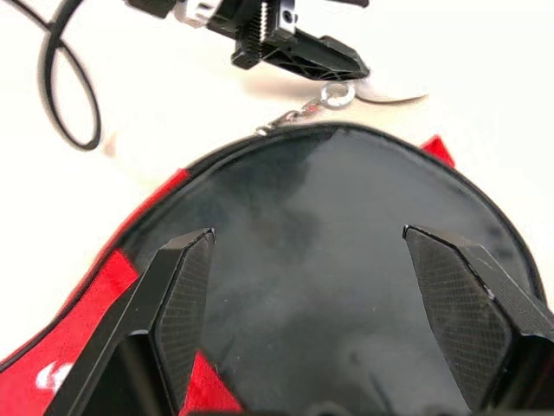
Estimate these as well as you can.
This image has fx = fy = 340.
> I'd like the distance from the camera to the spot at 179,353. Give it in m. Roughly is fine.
about 0.07 m
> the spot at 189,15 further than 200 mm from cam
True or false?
false
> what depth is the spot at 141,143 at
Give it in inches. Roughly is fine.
about 9 in
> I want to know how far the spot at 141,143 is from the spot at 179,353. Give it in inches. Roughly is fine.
about 8 in
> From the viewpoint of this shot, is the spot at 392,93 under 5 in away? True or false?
false
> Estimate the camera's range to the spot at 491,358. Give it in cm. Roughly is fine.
about 6 cm
